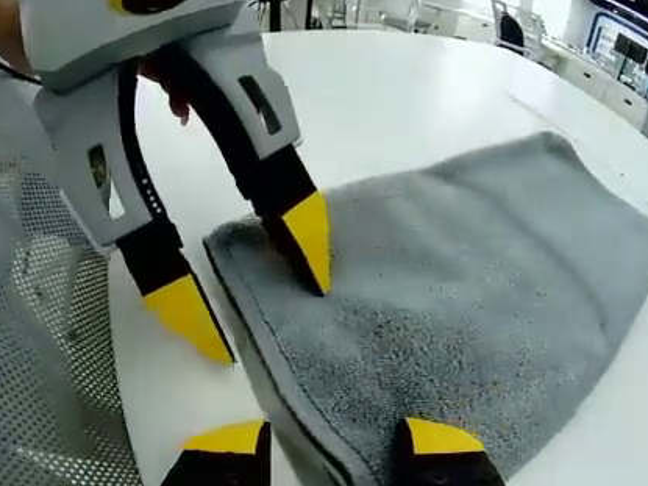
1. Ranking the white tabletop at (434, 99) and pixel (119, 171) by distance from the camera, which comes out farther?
white tabletop at (434, 99)
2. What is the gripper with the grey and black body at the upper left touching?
A grey cloth
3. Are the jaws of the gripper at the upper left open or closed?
Open
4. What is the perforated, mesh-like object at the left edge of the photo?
A mesh basket
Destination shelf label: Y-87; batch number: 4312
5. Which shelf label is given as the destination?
Y-87
